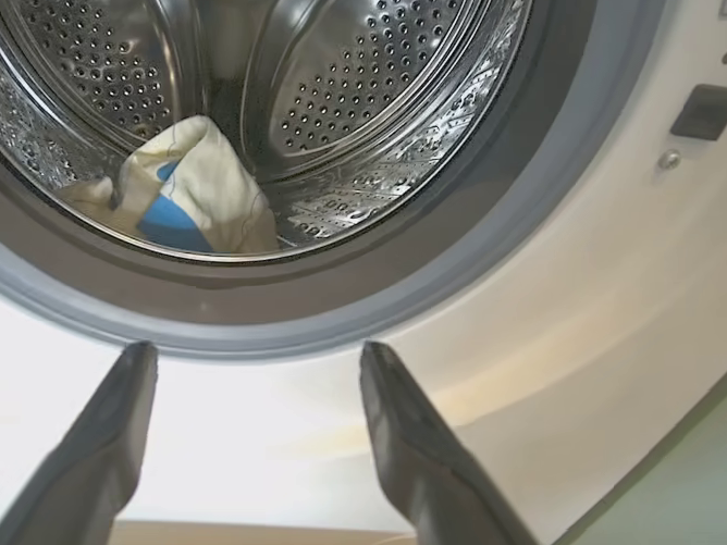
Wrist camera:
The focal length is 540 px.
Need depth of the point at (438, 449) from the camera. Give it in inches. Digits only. 3.2
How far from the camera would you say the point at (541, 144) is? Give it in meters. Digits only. 0.245
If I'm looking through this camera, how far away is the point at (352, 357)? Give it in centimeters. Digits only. 32.1
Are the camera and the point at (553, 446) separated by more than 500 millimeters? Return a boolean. false
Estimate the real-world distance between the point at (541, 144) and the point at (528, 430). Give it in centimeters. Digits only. 19.0
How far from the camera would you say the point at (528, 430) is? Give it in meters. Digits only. 0.354
